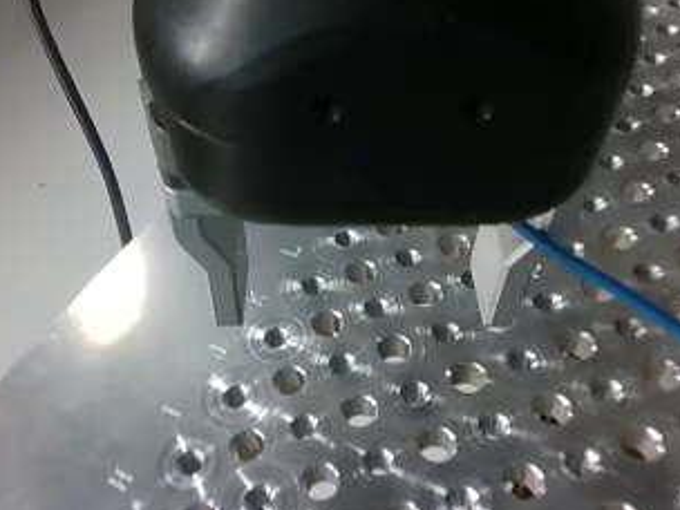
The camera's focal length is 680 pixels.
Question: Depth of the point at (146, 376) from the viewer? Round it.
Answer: 18 centimeters

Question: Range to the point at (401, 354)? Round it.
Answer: 18 centimeters

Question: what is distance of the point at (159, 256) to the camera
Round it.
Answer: 21 centimeters

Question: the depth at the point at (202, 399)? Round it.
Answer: 17 centimeters

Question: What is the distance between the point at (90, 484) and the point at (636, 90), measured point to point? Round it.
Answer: 21 centimeters

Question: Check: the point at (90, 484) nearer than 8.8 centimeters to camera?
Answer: nope

